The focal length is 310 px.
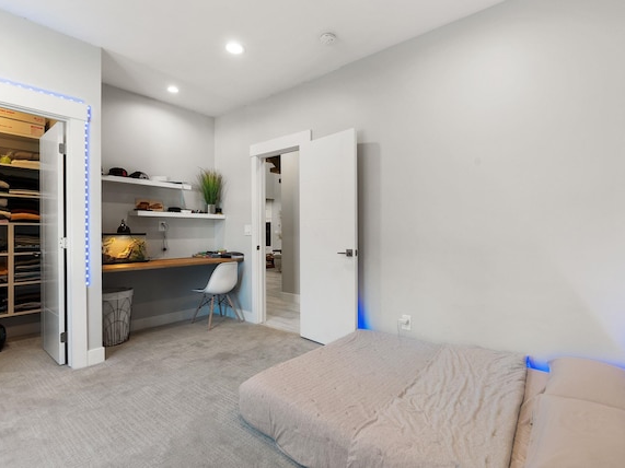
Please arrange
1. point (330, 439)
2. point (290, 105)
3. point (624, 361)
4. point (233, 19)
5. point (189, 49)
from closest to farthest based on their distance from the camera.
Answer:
point (330, 439), point (624, 361), point (233, 19), point (189, 49), point (290, 105)

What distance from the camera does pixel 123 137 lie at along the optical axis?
151 inches

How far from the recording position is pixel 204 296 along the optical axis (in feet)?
14.6

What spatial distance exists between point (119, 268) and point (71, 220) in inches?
24.9

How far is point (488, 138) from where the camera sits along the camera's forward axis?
7.48 ft

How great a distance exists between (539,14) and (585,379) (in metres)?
2.30

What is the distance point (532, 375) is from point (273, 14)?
307 cm

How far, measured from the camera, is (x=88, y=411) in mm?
2087

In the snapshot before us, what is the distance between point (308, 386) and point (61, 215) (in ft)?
8.27

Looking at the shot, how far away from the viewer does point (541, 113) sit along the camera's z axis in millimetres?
2056

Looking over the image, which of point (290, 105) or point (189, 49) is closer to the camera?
point (189, 49)

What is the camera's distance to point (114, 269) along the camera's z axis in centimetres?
314

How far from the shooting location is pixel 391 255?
9.29ft

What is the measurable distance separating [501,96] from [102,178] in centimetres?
376

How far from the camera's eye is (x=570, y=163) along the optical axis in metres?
1.95

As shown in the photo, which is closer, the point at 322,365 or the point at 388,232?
the point at 322,365

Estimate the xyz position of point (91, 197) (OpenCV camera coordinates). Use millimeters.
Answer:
(-1944, -324, 2875)

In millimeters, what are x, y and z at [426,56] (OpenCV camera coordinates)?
(960, -1490, 2589)

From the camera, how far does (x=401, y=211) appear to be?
2.76 meters

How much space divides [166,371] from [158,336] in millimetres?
1081

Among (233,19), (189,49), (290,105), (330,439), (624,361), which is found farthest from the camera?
(290,105)

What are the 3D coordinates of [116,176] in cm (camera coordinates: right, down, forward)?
(-214, -63, 356)
